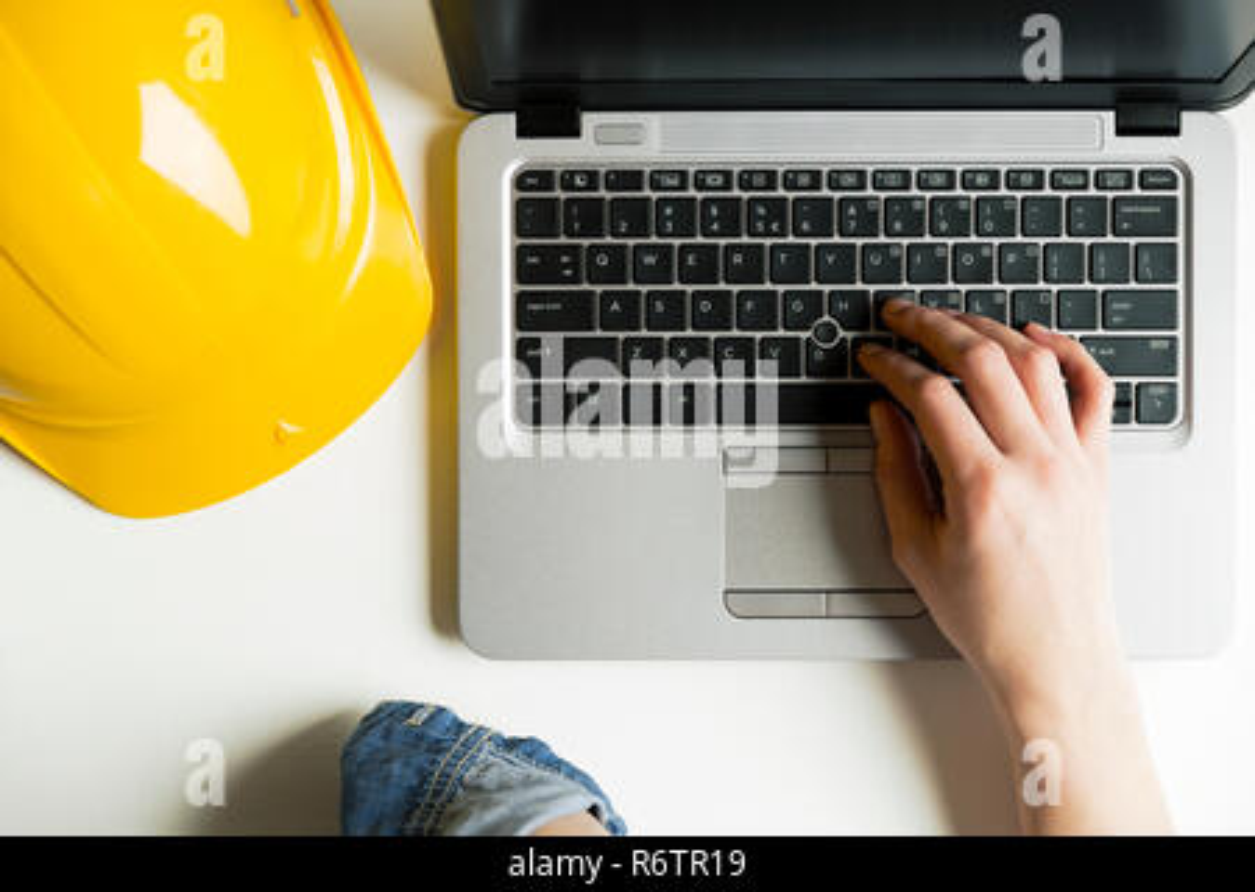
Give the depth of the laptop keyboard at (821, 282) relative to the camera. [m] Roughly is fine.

0.59m

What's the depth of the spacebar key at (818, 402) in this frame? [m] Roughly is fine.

0.59m

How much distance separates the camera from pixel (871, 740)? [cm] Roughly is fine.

61cm

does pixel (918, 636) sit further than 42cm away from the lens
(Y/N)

Y

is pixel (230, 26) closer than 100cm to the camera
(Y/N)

Y

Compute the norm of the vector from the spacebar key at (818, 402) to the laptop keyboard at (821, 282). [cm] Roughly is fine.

5cm

